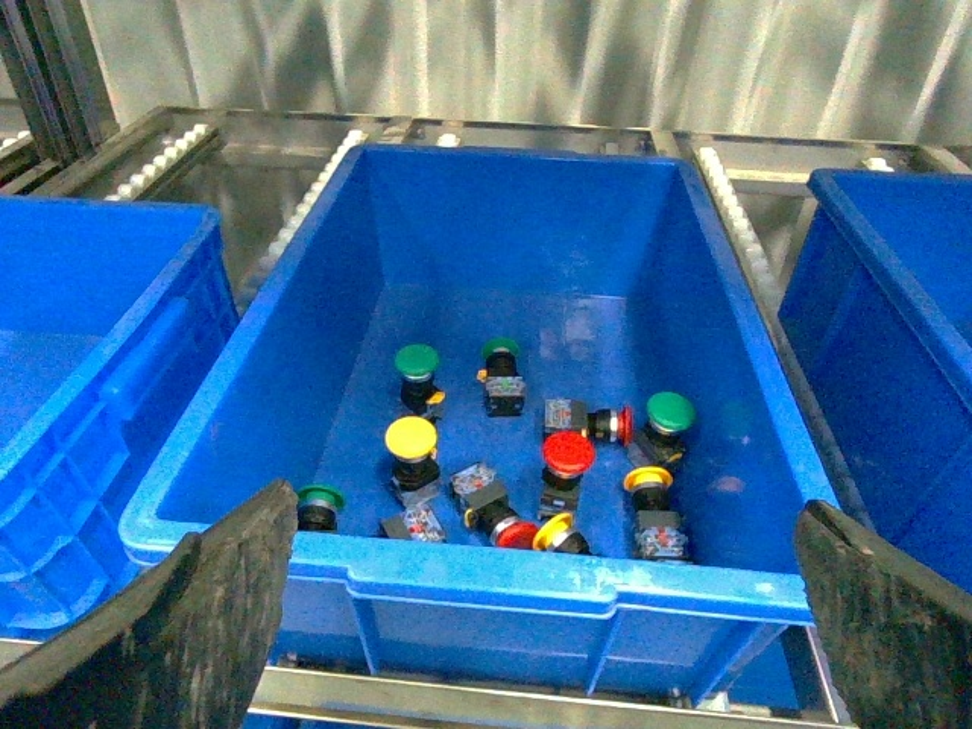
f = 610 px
**Given the gripper's current pointing direction, how far ahead of the fingertips is the yellow button @ (x=409, y=439)?
Options: 0.14 metres | 0.62 metres | 0.30 metres | 0.07 metres**
0.30 metres

**To reach the source bin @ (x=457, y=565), how far do I go left or right, up or down, forward or back?
Options: right by 0.02 metres / up by 0.14 metres / forward by 0.12 metres | left by 0.02 metres / down by 0.14 metres / forward by 0.12 metres | left by 0.02 metres / up by 0.14 metres / forward by 0.12 metres | right by 0.02 metres / down by 0.14 metres / forward by 0.12 metres**
left by 0.02 metres / down by 0.14 metres / forward by 0.12 metres

**Would the hand remain short of the red button @ (x=568, y=454) following a 0.69 metres forward move along its axis?
Options: Yes | No**
No

